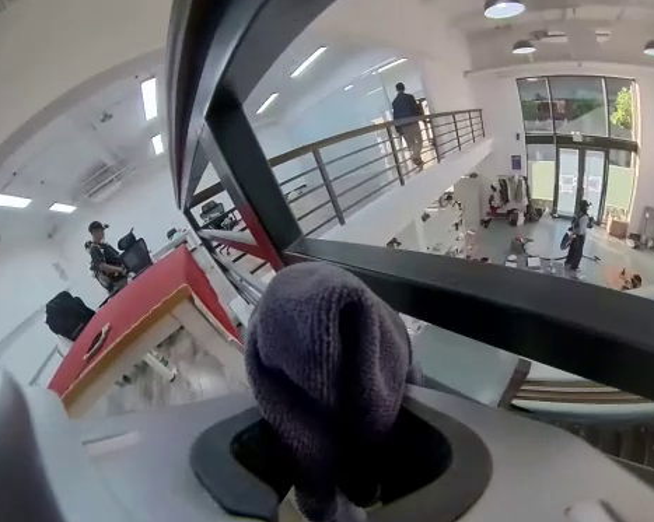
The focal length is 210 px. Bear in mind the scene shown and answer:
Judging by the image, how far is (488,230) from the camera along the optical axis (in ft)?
16.94

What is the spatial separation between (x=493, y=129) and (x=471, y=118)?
1.14 metres

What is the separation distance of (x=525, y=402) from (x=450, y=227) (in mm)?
3235

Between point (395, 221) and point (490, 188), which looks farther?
point (490, 188)

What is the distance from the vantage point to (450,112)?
3.29 m

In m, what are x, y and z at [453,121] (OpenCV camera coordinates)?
(2.535, -3.024, 3.611)

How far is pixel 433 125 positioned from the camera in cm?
326.9

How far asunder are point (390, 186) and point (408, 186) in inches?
9.95

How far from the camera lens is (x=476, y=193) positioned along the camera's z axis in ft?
17.89

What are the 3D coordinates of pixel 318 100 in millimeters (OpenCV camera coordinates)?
(-304, -4337, 5069)

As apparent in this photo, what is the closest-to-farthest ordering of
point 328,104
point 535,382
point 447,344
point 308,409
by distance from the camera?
1. point 308,409
2. point 535,382
3. point 447,344
4. point 328,104

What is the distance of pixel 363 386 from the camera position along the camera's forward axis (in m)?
0.09

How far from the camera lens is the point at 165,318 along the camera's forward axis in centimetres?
39.6

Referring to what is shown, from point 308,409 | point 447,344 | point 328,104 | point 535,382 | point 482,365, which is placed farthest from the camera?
point 328,104

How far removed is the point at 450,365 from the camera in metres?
2.74

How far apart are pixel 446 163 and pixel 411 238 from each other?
1.59 metres

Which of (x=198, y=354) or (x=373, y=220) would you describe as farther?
(x=373, y=220)

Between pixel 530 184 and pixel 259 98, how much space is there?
26.785ft

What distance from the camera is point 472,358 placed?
2.64 m

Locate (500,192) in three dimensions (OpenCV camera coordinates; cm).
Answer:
(500.7, -217.2, 495.7)

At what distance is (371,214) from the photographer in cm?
231.1

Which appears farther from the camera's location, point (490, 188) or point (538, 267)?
point (490, 188)

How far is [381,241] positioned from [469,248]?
406.7 cm
